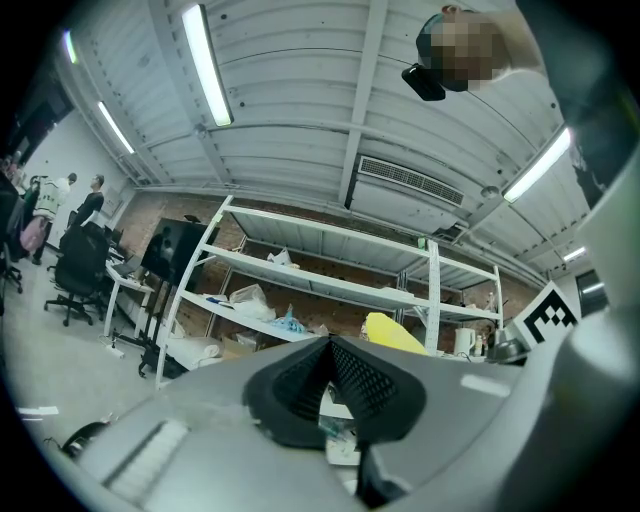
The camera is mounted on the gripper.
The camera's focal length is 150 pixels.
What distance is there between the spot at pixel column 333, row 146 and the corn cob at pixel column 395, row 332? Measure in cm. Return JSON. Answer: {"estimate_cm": 182.4}
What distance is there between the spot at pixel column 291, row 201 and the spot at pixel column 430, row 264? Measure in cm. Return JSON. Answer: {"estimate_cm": 173.3}
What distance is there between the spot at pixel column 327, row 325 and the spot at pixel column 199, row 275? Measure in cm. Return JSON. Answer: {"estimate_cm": 131.4}
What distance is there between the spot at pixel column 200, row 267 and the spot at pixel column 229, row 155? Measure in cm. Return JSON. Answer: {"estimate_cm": 168.8}
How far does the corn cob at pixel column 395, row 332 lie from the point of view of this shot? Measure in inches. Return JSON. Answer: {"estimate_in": 6.4}
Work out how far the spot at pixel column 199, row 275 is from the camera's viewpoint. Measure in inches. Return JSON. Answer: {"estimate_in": 45.0}
